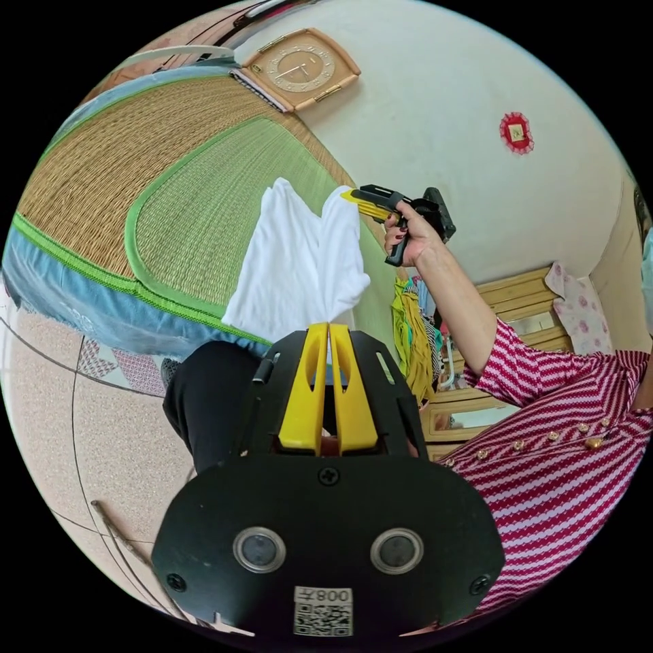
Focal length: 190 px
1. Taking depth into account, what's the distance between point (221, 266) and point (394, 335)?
79.9 cm
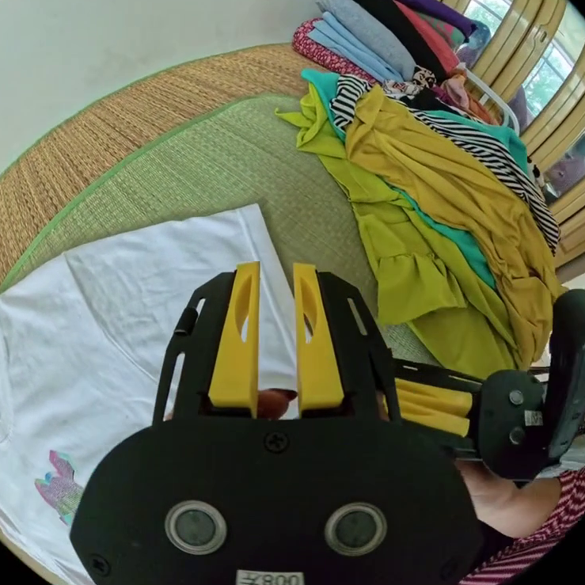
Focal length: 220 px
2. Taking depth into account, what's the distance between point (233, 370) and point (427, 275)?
24.3 cm
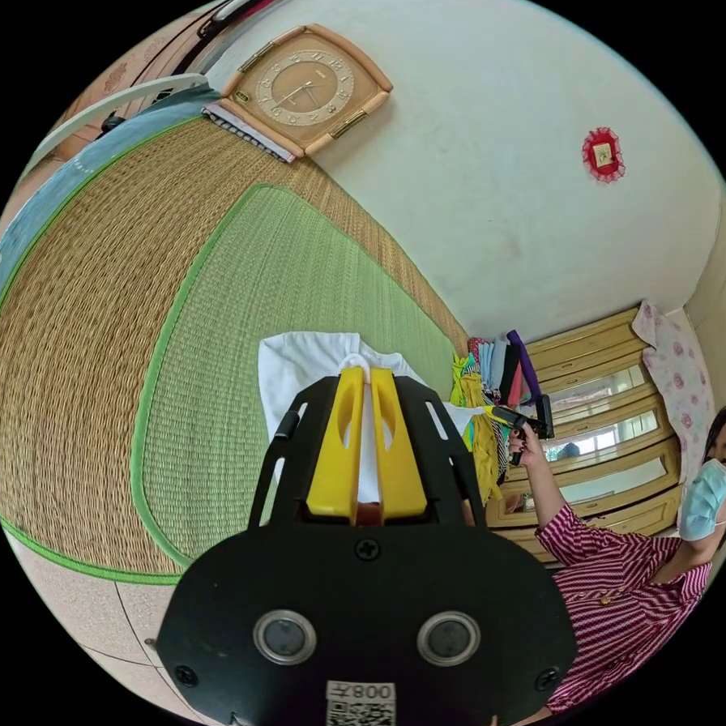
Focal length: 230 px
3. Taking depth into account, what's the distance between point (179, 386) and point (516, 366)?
175.9 cm
